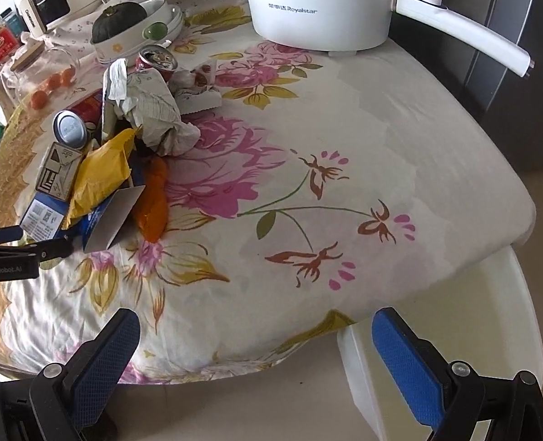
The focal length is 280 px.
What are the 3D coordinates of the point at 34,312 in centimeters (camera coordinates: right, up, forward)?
(-25.4, -9.7, 20.8)

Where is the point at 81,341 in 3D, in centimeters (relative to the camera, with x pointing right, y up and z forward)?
(-17.3, -11.0, 19.4)

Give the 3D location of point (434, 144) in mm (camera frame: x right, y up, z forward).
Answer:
(173, 81, 252)

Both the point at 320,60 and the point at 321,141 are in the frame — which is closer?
the point at 321,141

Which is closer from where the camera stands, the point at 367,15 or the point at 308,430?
the point at 367,15

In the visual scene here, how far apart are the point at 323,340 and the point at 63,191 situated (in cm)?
45.2

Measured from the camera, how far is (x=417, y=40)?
0.446 m

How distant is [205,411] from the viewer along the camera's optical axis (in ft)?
1.376

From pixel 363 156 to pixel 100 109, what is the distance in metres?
0.279

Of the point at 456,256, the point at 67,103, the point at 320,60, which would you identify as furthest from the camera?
the point at 67,103

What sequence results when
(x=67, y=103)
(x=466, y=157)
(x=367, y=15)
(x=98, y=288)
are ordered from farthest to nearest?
(x=67, y=103) → (x=367, y=15) → (x=466, y=157) → (x=98, y=288)

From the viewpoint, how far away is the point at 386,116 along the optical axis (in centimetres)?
27.3

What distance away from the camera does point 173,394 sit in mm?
437

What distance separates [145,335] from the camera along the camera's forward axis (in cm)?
19.8

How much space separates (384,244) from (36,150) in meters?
0.505

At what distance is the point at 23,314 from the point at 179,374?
0.202m

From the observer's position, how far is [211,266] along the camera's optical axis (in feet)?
0.698

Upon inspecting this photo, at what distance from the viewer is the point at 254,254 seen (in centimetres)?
21.5

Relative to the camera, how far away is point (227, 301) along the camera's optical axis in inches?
7.83

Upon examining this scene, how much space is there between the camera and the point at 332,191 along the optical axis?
23.5 centimetres

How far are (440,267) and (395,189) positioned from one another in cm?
7.9

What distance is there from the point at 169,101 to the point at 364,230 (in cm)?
19.7

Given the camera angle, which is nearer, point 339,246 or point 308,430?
point 339,246
